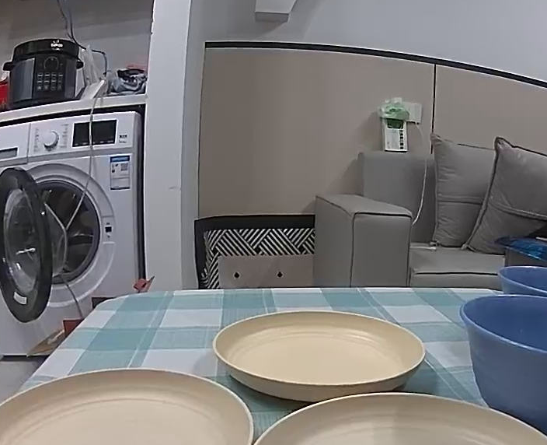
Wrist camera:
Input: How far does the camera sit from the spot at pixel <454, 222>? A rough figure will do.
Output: 1.8 meters
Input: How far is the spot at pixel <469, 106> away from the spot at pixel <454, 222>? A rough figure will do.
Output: 0.7 meters
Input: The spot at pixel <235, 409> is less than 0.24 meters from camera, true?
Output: no
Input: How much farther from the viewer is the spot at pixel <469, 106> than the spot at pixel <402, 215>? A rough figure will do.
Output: 0.8 meters
